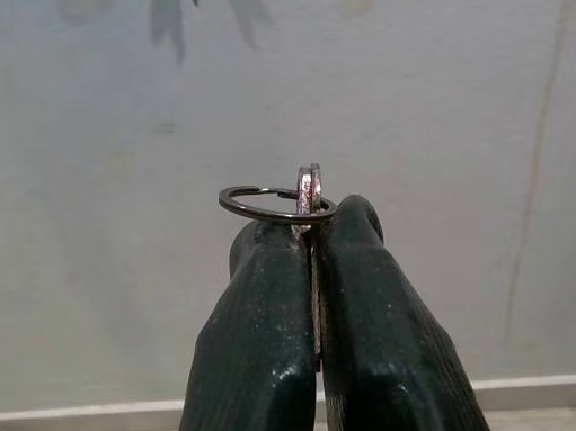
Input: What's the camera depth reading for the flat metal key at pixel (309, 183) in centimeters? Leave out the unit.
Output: 10.2
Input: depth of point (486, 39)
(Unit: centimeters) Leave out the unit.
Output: 48.5
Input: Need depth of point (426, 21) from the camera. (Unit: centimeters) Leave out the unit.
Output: 47.3
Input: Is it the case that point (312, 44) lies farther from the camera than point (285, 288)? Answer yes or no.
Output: yes
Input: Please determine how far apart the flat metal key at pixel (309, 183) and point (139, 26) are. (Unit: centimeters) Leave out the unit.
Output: 45.1
